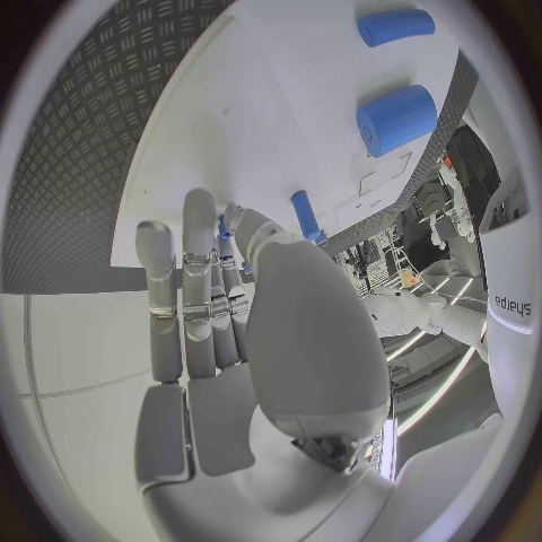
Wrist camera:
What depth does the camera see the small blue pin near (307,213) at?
132 millimetres

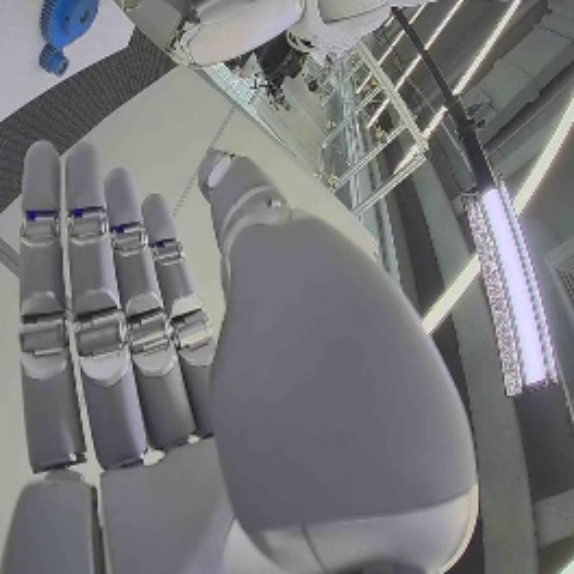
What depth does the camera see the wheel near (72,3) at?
137 millimetres

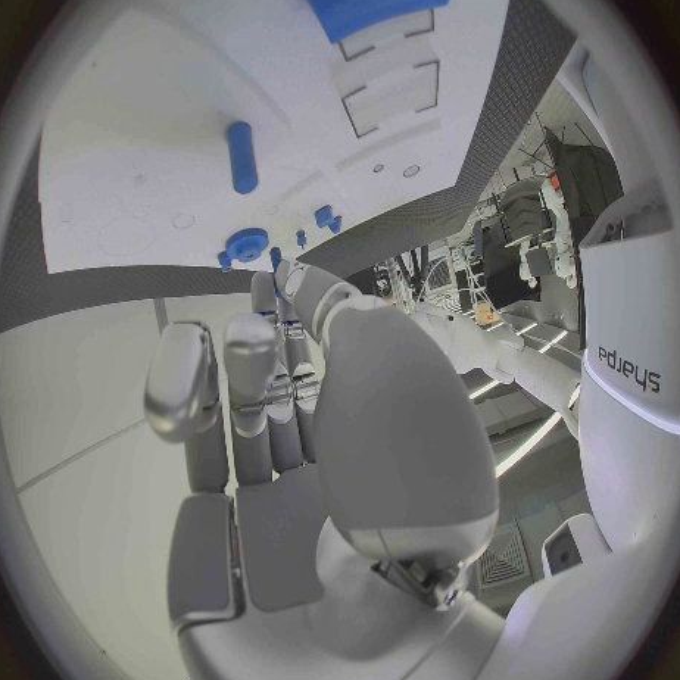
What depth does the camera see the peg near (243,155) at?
92 millimetres

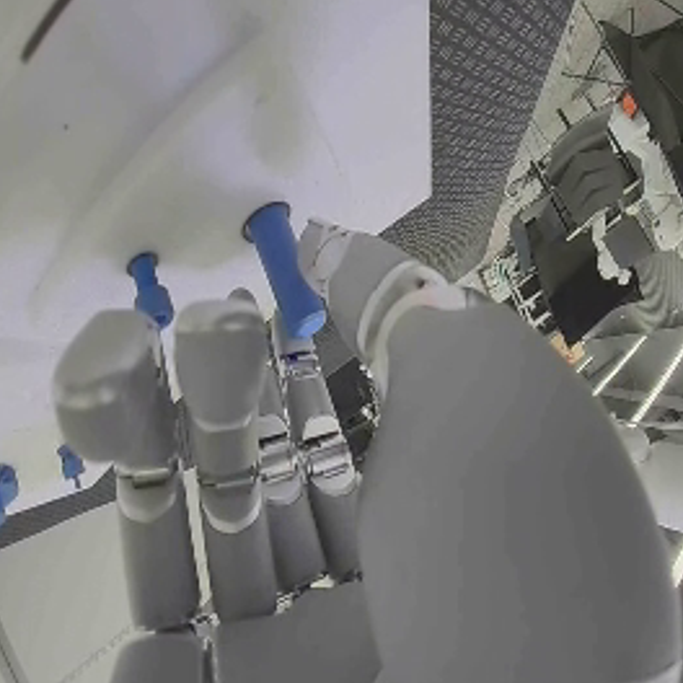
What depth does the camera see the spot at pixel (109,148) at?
78 millimetres

